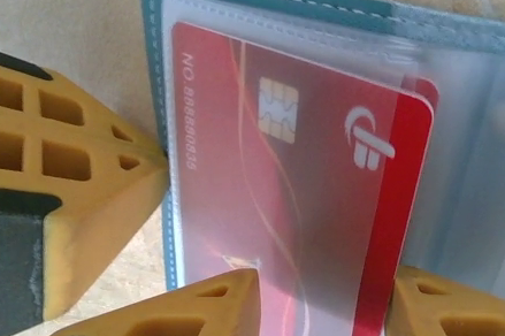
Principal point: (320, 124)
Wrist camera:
1. How far and in which direction is the red credit card from the gripper's fingertips? Give it as x, y, z in centimetres using camera axes x right, y down, z forward.
[-0.5, -2.7, -0.9]
